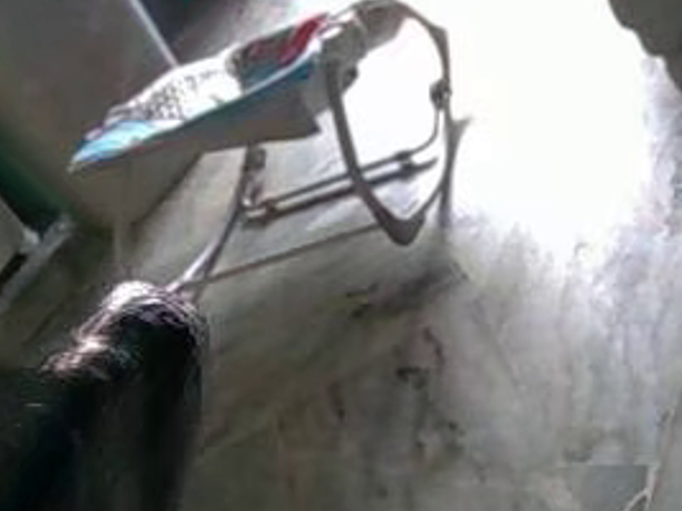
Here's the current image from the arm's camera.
Could you estimate how far point (611, 341) is from the camera?
Answer:
1.13 m
Could you estimate how far point (453, 238) is from the camera?
Answer:
1.44 m
Could you estimate how far point (563, 486) is from the camera?
Answer:
1.01 m
Could you estimate how far point (85, 463) is from the camera?
Answer:
0.08 m
Could you estimate how far point (213, 118) is from the camera?
Answer:
1.31 m
Could you estimate how far point (496, 295) is from the camera?
Answer:
1.30 m
depth from camera for point (438, 90)
Answer:
1.73 m
How much is the distance from point (453, 238) to point (213, 118)?
Answer:
0.37 m
